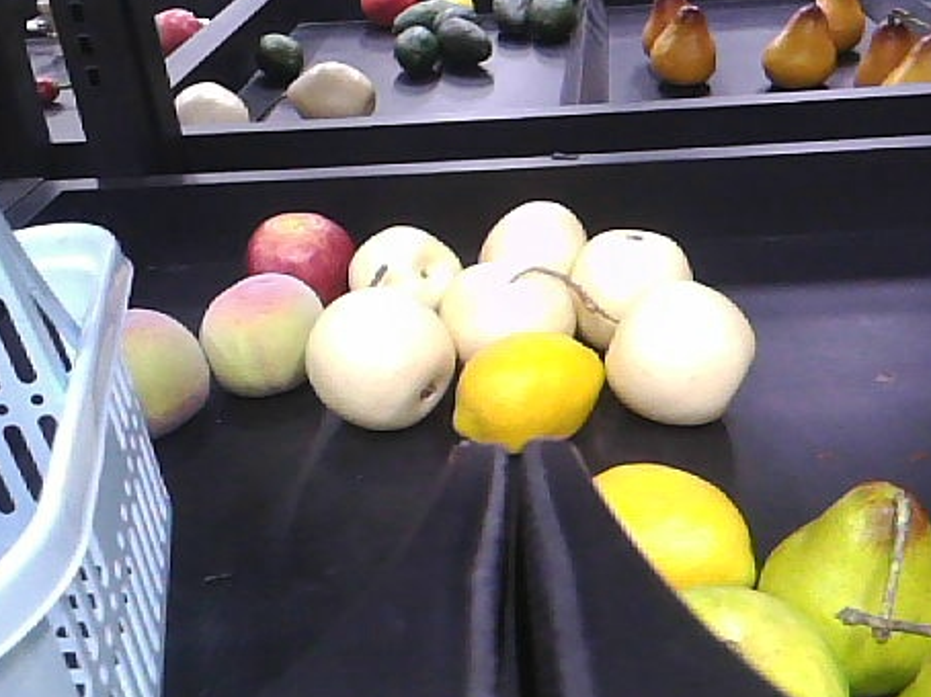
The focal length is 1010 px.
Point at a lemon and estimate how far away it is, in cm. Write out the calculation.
Location: (532, 386)
Edge pixels: (463, 370), (590, 409)
Apparent size = √((590 - 463)² + (409 - 370)²) = 133 px
Physical size ≈ 7.4 cm
Distance = focal length · physical size / apparent size = 1010 · 7.4 / 133 = 56.2 cm
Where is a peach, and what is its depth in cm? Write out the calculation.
Location: (257, 320)
Edge pixels: (241, 393), (273, 272)
Apparent size = √((273 - 241)² + (393 - 272)²) = 125 px
Physical size ≈ 7.9 cm
Distance = focal length · physical size / apparent size = 1010 · 7.9 / 125 = 63.8 cm
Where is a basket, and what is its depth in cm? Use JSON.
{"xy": [11, 501], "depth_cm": 50.1}
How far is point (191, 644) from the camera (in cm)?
46.5
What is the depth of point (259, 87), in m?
1.28
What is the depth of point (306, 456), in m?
0.58
